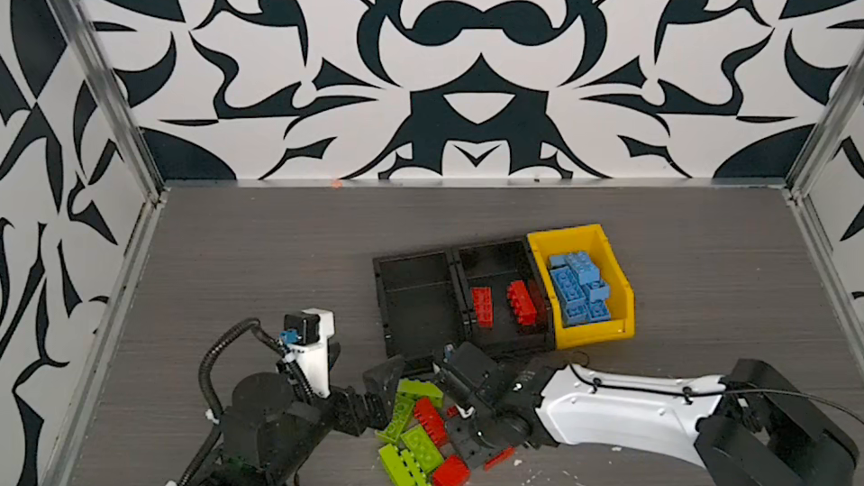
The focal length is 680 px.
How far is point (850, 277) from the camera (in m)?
1.17
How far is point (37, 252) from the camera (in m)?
0.95
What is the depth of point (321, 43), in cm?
106.9
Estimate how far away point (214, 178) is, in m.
1.27
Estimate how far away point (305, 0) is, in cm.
101.0
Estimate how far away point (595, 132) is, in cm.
122.0
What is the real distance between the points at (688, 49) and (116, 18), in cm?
88.2
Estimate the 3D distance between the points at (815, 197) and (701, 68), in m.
0.38
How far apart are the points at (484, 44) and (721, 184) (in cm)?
53.7
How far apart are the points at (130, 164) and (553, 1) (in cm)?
77.2
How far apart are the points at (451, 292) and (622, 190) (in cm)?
42.3
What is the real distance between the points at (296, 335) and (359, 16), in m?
0.55
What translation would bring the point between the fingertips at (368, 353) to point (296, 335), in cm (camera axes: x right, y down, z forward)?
-6.0, -3.5, -12.1
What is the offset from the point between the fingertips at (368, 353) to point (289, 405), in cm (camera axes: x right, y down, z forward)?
-5.1, 2.2, -19.3
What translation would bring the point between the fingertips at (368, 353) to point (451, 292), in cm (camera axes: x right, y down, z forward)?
10.4, -6.5, 16.9
